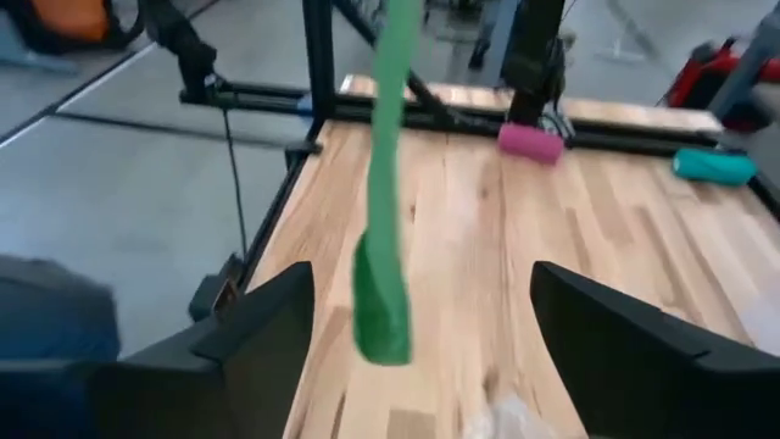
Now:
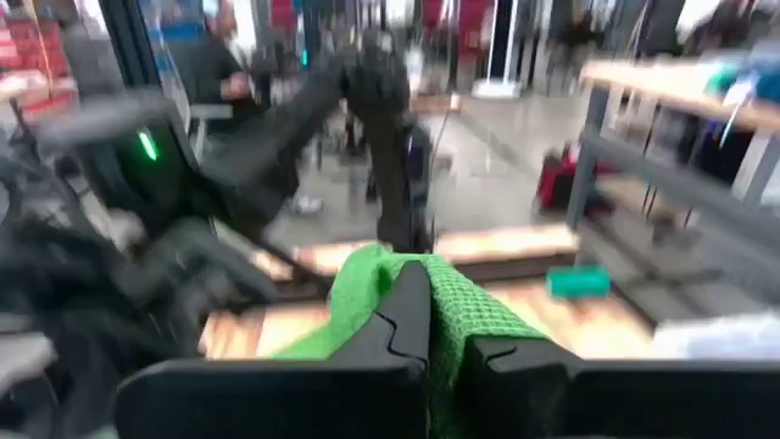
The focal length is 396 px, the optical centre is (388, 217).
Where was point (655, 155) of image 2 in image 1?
out of view
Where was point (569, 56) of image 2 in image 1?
out of view
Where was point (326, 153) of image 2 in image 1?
[435, 6]
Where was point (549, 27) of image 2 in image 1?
out of view
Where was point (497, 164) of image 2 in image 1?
[629, 50]
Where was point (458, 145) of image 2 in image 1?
[588, 21]
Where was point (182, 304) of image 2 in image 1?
moved
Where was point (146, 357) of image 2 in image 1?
moved
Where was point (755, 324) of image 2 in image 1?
out of view
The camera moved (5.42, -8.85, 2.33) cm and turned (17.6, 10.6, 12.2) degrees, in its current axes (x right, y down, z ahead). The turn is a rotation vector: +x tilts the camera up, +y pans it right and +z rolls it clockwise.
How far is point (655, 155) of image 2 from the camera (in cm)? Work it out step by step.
In image 1: out of view, so can't triangulate
Estimated depth ≈ 166.6 cm
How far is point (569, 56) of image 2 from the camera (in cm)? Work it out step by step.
In image 1: out of view, so can't triangulate
Estimated depth ≈ 477.6 cm
